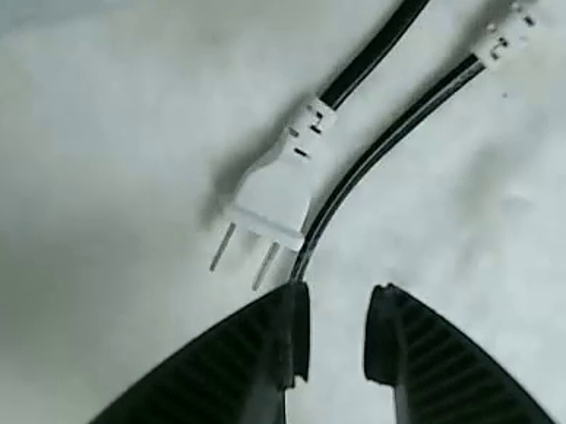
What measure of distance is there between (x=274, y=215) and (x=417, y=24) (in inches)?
2.39

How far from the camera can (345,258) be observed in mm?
185

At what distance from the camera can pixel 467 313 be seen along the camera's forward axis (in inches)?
7.36

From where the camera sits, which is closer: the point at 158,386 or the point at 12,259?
the point at 158,386

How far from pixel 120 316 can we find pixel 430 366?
0.12 m

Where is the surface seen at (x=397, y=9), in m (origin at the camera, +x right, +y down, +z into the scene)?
(0.028, -0.049, 0.159)

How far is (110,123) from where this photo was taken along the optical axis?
0.18m

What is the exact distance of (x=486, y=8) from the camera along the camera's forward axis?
6.21 inches

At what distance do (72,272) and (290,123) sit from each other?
0.253 ft

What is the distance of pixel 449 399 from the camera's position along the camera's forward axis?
99 millimetres

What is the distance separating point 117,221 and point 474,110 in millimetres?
101

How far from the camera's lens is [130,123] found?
178 mm

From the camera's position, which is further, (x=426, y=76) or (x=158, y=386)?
(x=426, y=76)

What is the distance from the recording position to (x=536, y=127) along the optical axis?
0.545 feet

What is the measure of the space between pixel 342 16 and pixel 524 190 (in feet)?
0.22

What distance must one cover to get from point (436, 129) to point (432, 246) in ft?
0.11

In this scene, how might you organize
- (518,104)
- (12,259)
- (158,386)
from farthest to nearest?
(12,259) → (518,104) → (158,386)

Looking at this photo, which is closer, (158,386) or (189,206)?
(158,386)

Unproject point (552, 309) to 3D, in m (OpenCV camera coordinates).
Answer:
(0.078, 0.028, 0.184)

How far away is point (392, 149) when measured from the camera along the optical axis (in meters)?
0.17

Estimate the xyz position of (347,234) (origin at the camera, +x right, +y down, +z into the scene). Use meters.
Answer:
(0.018, 0.006, 0.182)

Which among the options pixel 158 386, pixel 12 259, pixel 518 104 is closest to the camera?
pixel 158 386

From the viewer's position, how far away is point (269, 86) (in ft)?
0.56
